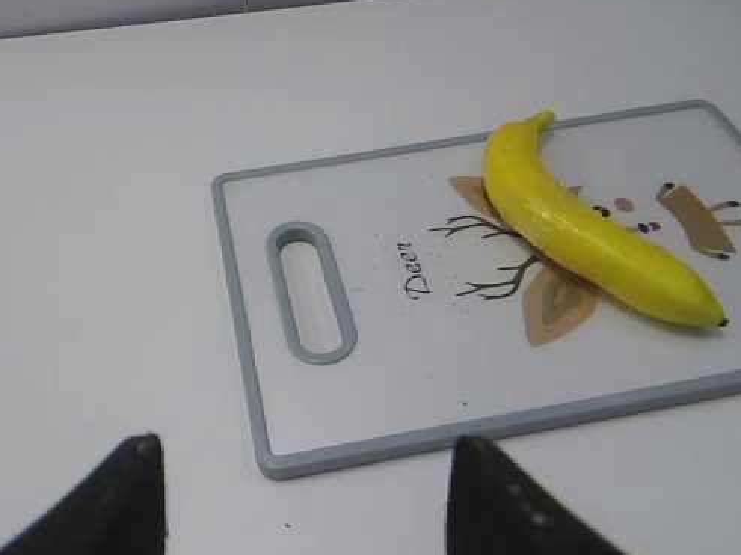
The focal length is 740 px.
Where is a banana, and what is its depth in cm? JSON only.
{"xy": [565, 228], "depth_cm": 42.1}
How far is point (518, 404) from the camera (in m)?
0.391
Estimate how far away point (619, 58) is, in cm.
58.9
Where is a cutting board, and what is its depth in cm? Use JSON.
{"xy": [455, 334], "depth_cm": 42.2}
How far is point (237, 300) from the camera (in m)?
0.444
